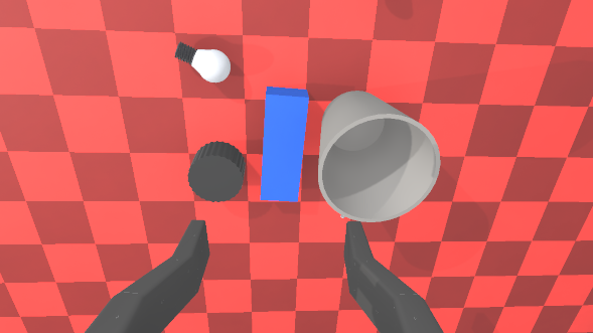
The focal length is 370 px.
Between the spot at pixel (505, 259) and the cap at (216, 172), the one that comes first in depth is the cap at (216, 172).
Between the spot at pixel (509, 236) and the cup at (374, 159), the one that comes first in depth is the cup at (374, 159).
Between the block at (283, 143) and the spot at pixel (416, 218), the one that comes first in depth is the block at (283, 143).
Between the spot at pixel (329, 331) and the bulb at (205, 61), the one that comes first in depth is the bulb at (205, 61).
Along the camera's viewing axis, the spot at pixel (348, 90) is 0.33 meters out.
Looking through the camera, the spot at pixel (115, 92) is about 0.32 meters away.
